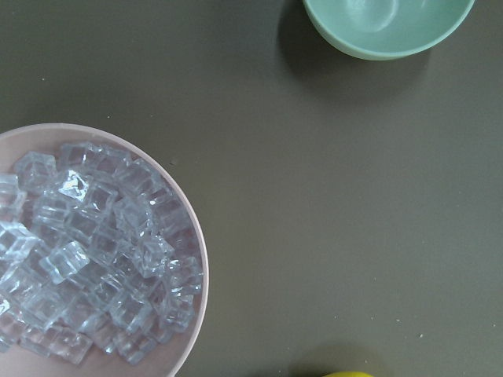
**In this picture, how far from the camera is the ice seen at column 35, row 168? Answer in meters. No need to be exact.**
0.27 meters

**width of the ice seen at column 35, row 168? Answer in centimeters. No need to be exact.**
3 centimeters

